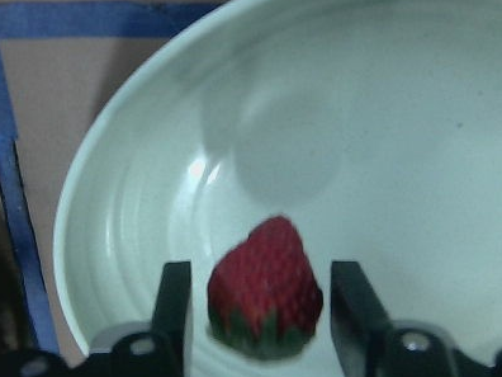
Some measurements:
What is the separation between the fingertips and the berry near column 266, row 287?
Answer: 1.9cm.
